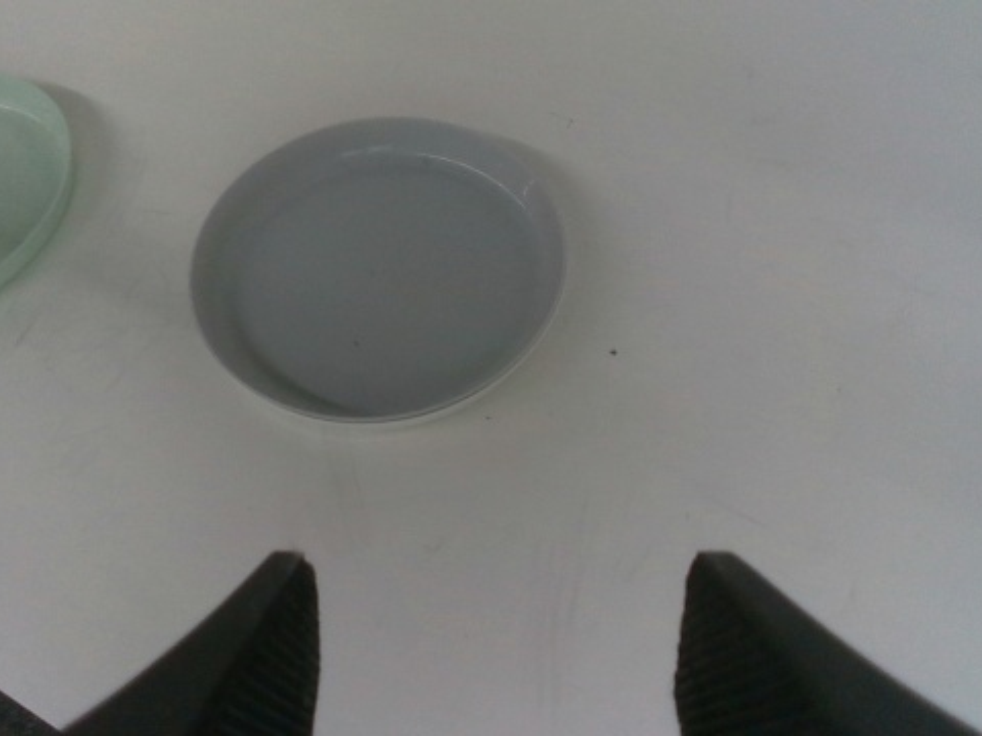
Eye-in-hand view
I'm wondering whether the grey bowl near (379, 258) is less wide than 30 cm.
Yes
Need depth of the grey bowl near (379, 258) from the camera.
Roughly 47.1 cm
